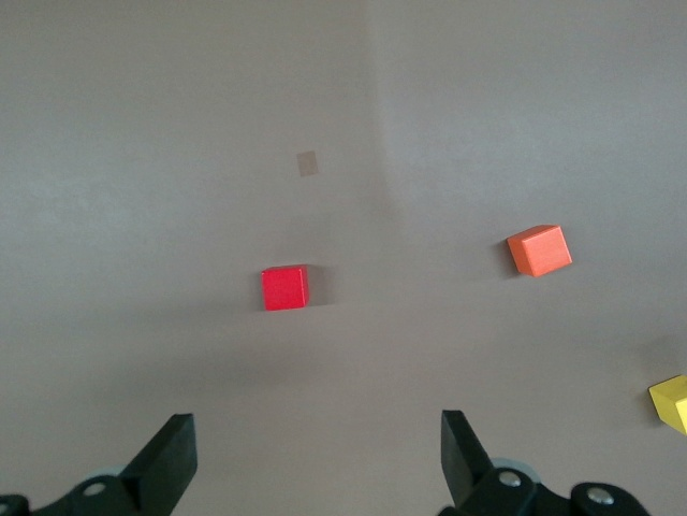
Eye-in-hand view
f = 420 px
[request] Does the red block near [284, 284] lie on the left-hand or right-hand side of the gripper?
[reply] left
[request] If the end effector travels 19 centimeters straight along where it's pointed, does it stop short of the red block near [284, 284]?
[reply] yes
